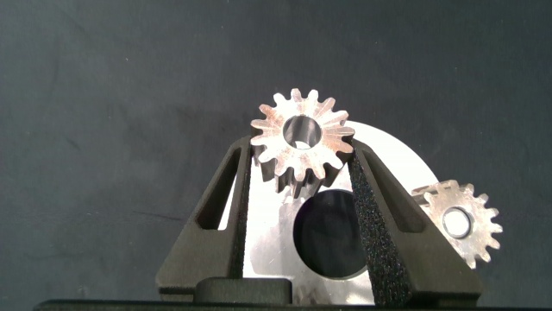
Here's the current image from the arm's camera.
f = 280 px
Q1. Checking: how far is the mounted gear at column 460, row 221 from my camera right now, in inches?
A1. 5.5

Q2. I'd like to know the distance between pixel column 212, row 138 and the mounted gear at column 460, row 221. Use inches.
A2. 5.8

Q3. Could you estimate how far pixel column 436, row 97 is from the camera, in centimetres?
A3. 19.1

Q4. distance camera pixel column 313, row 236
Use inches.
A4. 6.5

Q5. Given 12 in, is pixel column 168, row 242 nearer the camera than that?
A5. yes

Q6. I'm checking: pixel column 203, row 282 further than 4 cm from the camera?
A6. yes

